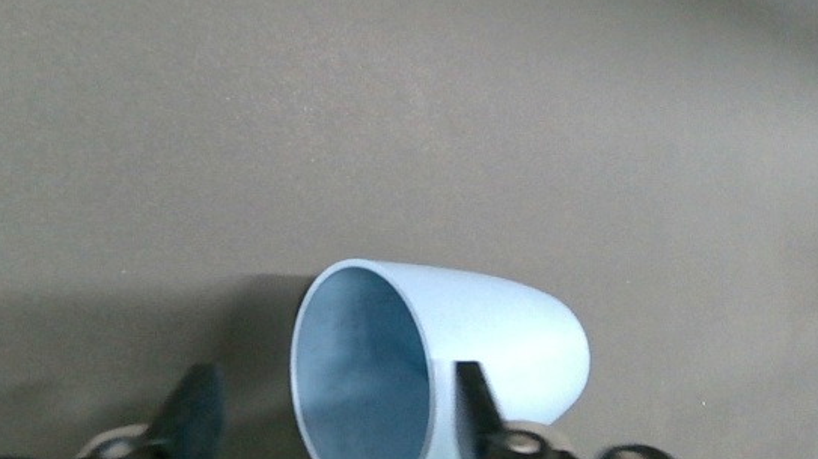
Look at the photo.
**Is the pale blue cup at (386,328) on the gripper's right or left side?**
Right

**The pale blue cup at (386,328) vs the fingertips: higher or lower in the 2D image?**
Higher

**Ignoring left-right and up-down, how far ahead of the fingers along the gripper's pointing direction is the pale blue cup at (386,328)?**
4.9 centimetres

